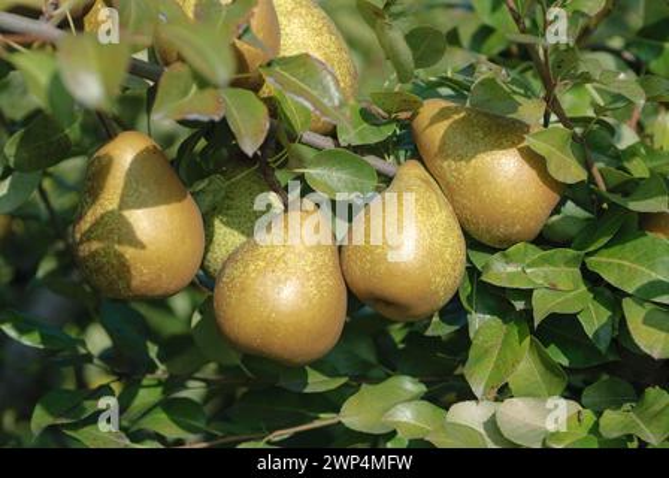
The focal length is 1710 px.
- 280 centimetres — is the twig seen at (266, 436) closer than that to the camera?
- yes
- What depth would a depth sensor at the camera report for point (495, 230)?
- 98.0 centimetres
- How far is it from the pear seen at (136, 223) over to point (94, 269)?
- 3.9 centimetres
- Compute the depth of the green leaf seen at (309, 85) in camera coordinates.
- 91.0 centimetres
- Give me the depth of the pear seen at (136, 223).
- 94.4 centimetres
